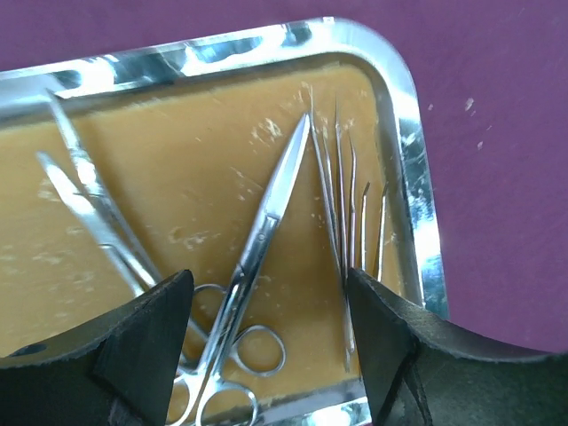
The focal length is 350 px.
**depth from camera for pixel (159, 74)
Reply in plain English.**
From the lens, pixel (159, 74) is about 0.141 meters away.

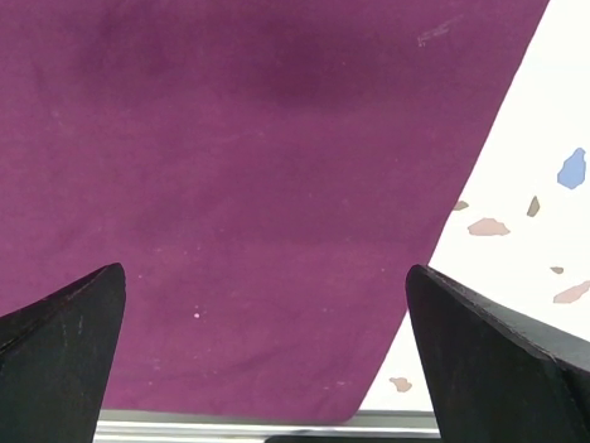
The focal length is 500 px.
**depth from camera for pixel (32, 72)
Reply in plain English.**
From the lens, pixel (32, 72) is about 0.180 meters away.

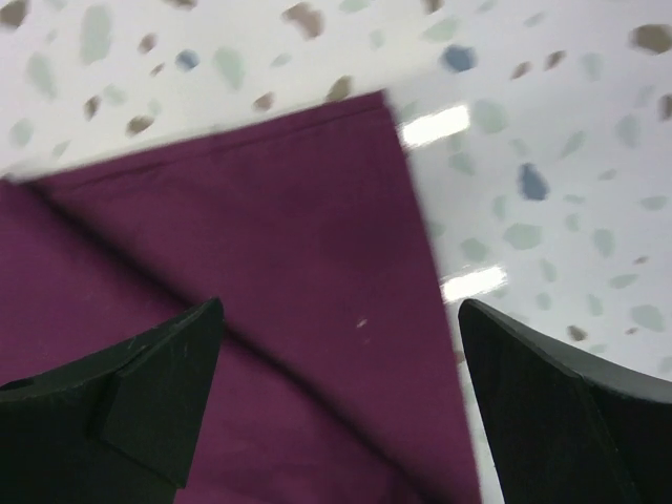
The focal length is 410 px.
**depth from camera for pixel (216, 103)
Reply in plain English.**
From the lens, pixel (216, 103) is about 0.207 meters away.

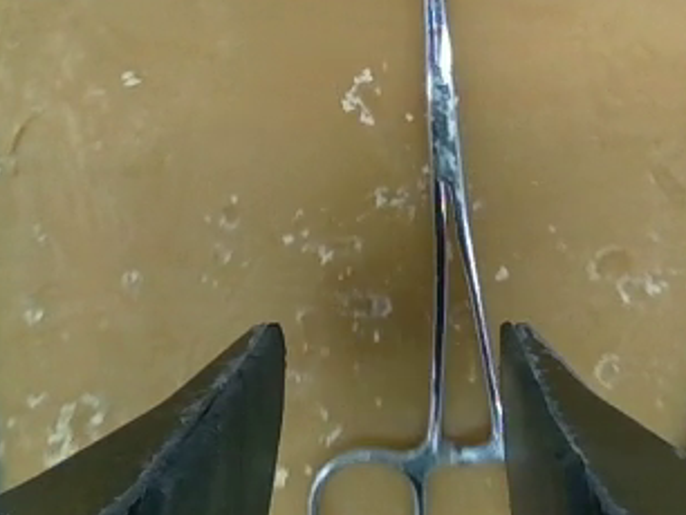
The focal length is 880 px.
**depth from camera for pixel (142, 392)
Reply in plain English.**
From the lens, pixel (142, 392) is about 0.182 meters away.

